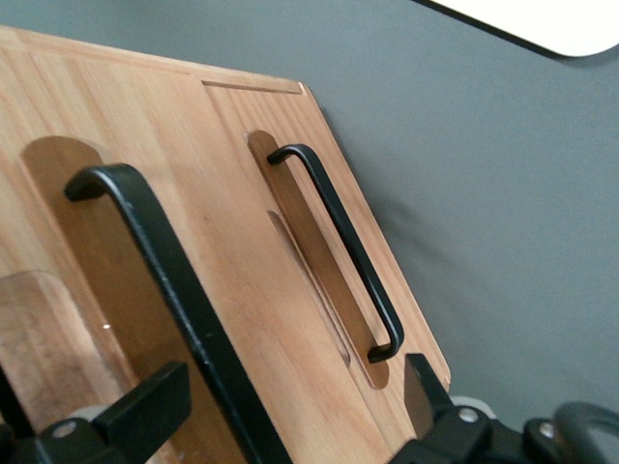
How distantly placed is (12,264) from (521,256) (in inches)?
13.91

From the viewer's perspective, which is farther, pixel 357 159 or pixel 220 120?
pixel 357 159

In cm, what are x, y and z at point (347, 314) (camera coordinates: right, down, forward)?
(2.4, 6.0, 27.3)

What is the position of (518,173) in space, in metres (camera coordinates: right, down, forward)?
(0.174, -0.050, 0.314)

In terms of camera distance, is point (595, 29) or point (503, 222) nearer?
point (595, 29)

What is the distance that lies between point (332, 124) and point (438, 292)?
20.3cm

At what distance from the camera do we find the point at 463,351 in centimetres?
38.0

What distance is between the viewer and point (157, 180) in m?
0.187

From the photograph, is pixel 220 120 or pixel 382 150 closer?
pixel 220 120

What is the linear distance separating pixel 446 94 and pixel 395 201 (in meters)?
0.108

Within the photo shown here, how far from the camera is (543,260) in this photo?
0.322m

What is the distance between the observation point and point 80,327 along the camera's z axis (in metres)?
0.134

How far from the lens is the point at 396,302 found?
0.342 meters

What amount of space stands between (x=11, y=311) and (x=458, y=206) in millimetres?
328

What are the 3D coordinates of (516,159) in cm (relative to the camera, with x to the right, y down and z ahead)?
(17.1, -6.2, 31.2)

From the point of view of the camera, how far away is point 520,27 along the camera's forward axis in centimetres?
28.4

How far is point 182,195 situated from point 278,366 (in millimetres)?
104

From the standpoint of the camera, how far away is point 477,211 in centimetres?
33.8

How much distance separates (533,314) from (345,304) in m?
0.189

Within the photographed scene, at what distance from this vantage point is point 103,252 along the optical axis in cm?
14.5

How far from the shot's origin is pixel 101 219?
5.79 inches

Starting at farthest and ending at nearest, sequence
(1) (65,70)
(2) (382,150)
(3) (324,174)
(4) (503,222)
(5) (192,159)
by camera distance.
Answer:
(2) (382,150) → (4) (503,222) → (3) (324,174) → (5) (192,159) → (1) (65,70)

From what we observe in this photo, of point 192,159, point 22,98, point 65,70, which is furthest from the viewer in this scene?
point 192,159
